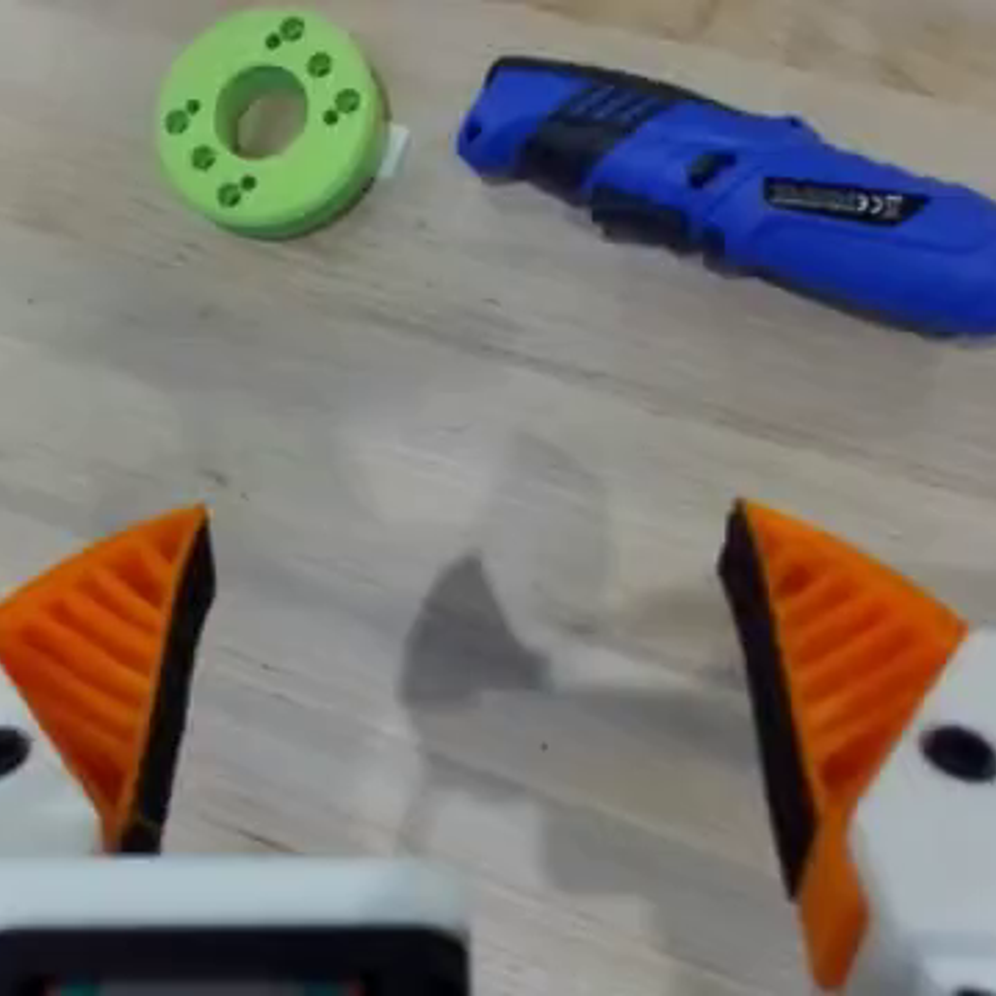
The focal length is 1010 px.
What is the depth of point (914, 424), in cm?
35.9
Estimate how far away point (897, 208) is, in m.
0.326
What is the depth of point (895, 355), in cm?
36.2
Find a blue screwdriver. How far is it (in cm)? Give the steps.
Position in the image: (717, 181)
Edge pixels: (772, 280), (818, 132)
Apparent size = sqrt((818 - 772)**2 + (280 - 132)**2) = 155 px
Actual size ~ 5.1 cm
Distance = focal length * actual size / apparent size = 1010 * 5.1 / 155 = 33.2 cm
